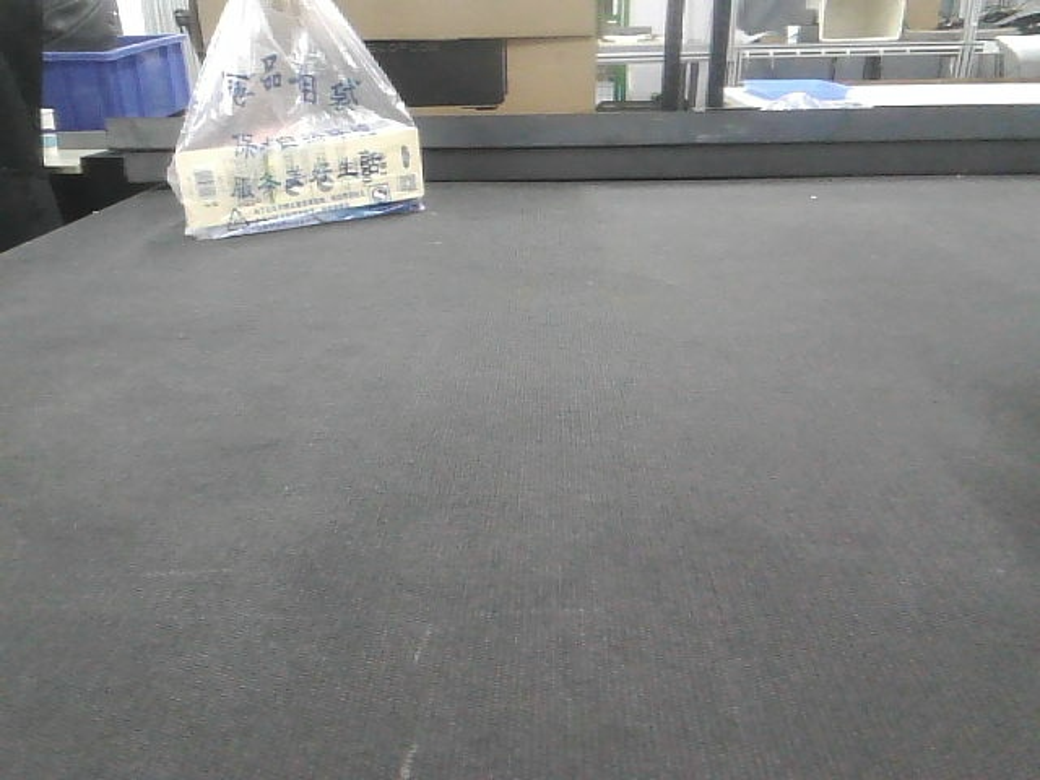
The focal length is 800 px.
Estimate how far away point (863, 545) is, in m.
0.311
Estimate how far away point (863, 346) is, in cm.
49.6
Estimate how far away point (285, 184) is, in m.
0.787
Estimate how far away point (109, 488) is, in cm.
35.9
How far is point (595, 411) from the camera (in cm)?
42.0
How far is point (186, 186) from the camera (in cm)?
74.9
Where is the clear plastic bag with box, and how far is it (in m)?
(270, 138), 0.767 m
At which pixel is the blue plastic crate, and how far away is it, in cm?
(140, 75), 177.9 cm
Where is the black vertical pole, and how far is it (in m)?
(671, 30), 1.973 m
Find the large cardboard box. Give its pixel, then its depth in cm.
(550, 46), 97.7 cm
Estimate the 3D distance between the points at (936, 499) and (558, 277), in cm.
36.8
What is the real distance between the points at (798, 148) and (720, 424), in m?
0.679
